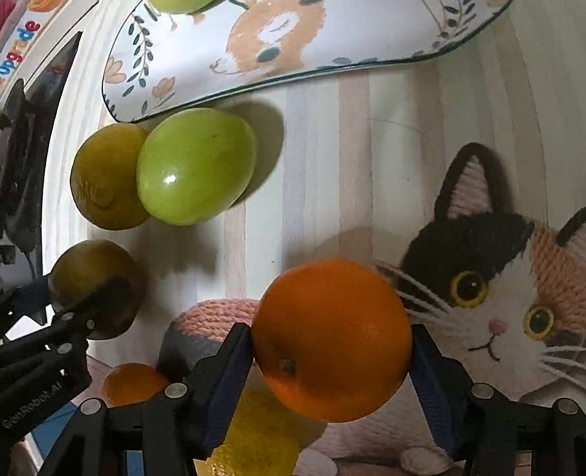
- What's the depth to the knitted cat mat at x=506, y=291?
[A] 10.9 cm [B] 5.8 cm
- A
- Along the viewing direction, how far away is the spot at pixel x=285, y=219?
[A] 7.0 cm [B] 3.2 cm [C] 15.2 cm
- C
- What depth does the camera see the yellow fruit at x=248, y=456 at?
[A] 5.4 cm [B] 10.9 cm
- B
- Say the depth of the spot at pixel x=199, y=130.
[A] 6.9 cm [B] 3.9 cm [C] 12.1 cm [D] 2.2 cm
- C
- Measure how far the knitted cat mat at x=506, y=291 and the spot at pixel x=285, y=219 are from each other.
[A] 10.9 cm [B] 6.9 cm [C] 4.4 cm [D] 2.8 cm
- A
